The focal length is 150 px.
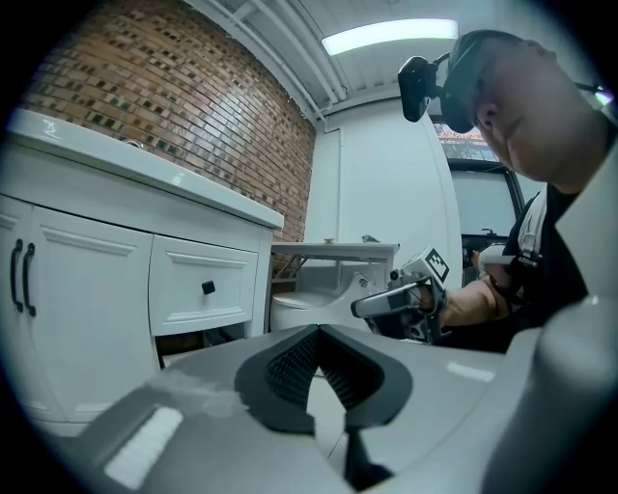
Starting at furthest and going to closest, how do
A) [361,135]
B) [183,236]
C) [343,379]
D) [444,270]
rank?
[361,135]
[183,236]
[444,270]
[343,379]

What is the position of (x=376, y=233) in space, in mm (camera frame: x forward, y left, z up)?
(1216, -575, 135)

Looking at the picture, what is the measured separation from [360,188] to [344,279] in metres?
0.889

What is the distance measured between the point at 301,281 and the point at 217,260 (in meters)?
1.127

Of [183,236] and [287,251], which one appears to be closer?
[183,236]

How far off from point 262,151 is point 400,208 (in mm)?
1247

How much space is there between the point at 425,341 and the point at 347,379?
0.204 metres

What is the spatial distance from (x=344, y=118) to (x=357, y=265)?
193.0 cm

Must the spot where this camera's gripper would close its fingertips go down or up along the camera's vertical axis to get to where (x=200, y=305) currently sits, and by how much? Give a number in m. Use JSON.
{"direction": "down", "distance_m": 0.094}

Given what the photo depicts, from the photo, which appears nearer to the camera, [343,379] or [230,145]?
[343,379]

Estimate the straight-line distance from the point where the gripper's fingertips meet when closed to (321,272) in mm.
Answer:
1264

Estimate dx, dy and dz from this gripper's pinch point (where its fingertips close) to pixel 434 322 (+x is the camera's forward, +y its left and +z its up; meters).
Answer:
(0.062, -0.185, -0.063)

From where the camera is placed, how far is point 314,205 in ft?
5.075

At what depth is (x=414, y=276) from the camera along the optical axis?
8.57 inches

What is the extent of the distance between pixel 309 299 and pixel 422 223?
43.08 inches

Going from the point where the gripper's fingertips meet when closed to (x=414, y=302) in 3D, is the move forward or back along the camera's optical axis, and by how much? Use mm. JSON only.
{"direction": "forward", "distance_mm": 77}

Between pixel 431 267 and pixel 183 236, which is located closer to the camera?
pixel 431 267

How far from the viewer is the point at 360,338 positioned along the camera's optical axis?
3.06 inches

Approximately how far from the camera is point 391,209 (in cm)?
117.5

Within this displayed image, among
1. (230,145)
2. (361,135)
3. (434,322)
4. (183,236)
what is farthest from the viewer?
(361,135)

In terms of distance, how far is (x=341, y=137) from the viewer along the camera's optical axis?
1.500 meters

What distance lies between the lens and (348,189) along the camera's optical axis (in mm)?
1391

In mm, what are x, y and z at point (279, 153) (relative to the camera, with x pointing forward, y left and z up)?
(1157, 280, 849)

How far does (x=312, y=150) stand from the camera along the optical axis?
163.0 cm

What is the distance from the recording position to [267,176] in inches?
41.72

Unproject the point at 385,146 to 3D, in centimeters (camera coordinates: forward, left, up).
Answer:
(125.1, -79.0, 108.1)

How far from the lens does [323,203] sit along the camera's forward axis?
4.916 ft
